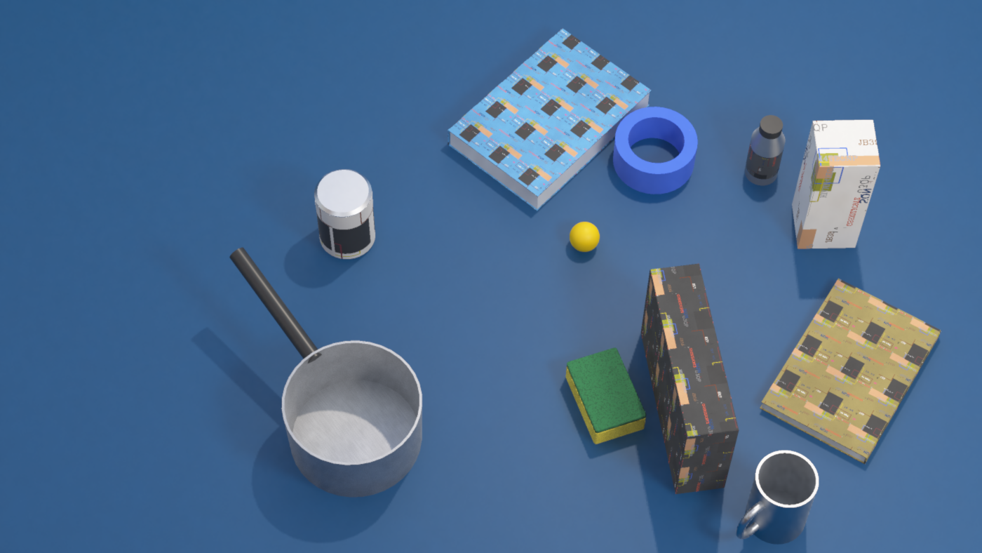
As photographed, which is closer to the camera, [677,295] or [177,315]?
[677,295]

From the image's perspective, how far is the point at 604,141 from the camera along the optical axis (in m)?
2.670

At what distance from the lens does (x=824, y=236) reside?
2569 mm

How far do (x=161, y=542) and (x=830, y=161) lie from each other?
949 mm

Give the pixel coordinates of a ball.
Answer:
(584, 236)

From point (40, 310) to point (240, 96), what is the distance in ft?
1.380

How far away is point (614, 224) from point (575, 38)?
0.295m

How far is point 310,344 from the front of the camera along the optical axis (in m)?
2.402

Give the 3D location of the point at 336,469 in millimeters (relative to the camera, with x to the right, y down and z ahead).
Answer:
(-185, 230, 2332)

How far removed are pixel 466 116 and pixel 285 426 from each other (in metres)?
0.548

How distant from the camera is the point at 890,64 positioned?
2758 millimetres

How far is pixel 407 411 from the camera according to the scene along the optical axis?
2.458 meters

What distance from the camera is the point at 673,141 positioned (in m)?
2.675

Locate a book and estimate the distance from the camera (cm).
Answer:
(548, 118), 266.0 cm

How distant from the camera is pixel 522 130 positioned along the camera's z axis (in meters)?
2.650

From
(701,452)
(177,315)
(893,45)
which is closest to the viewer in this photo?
(701,452)

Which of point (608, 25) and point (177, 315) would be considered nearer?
point (177, 315)

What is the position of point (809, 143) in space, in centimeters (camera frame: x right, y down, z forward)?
(40.7, -17.0, 249.2)

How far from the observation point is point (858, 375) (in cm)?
247.5
